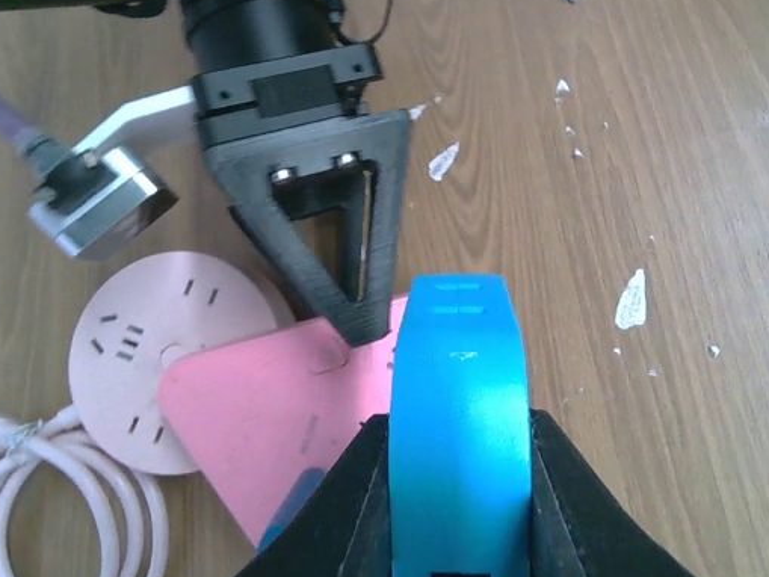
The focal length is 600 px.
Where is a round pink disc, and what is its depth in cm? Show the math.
Pixel: (176, 305)
Opposite edges: (106, 451), (213, 259)
Span in the image = √((213 − 106)² + (451 − 259)²) = 220 px
Actual span ≈ 9.8 cm
Distance from the camera = focal length × actual span / span in the image = 600 × 9.8 / 220 = 26.7 cm
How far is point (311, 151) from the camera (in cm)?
19.1
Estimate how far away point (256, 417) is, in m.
0.233
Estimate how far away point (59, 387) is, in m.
0.317
